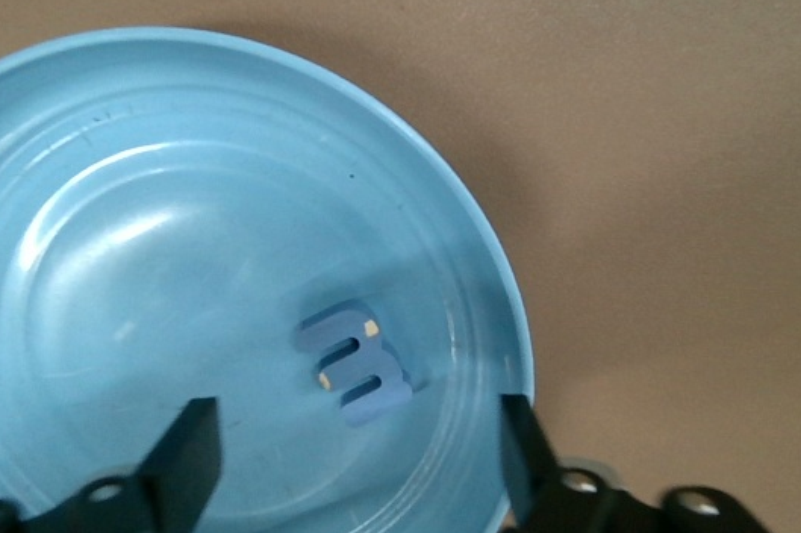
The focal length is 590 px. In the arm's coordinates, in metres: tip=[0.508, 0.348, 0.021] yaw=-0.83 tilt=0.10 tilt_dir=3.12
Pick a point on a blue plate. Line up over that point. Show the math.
Blue plate: pixel (140, 200)
Where the gripper would land: (363, 390)
Error right in the picture ≈ -0.068 m
Error up in the picture ≈ 0.058 m
Picture right, in the arm's axes = (cos(yaw), sin(yaw)) = (cos(-0.83), sin(-0.83)) = (0.675, -0.738)
Picture up, in the arm's axes = (-sin(yaw), cos(yaw)) = (0.738, 0.675)
Move = error right × picture right + error up × picture up = -0.068 × (0.675, -0.738) + 0.058 × (0.738, 0.675) = (-0.003, 0.089) m
Goal = tip + move = (0.508, 0.348) + (-0.003, 0.089) = (0.505, 0.437) m
Length of the move = √((-0.003)² + 0.089²) = 0.089 m
Already lined up (within 0.02 m)? 0.089 ≥ 0.02, so no
